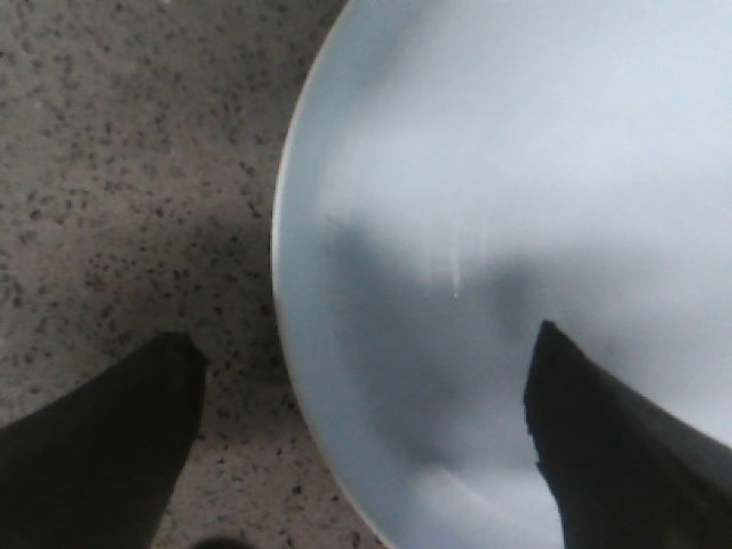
The picture puts point [443, 517] at a depth of 13 centimeters.
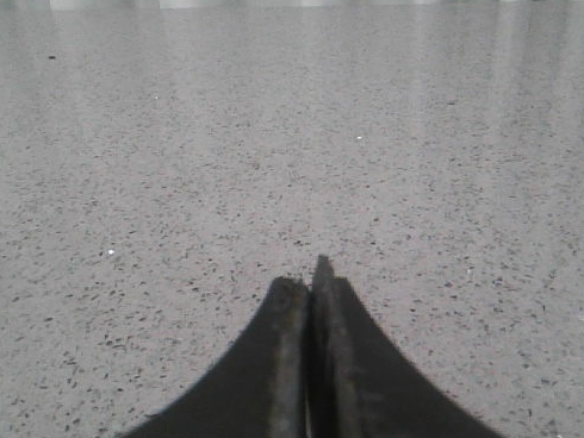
The picture puts point [235, 212] at a depth of 28 centimeters.
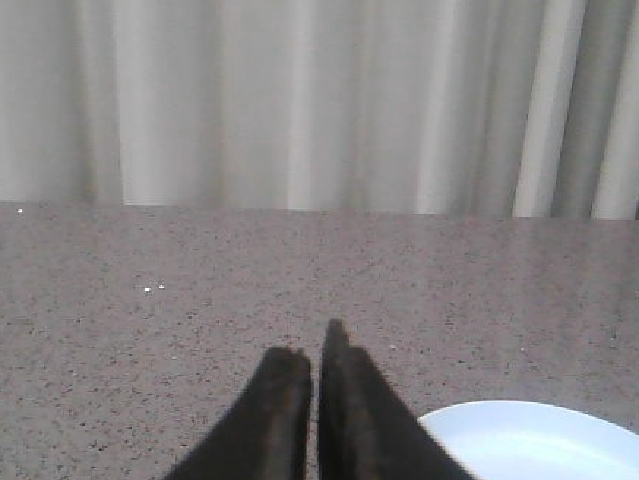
The picture puts point [8, 92] at a depth of 71 centimeters.
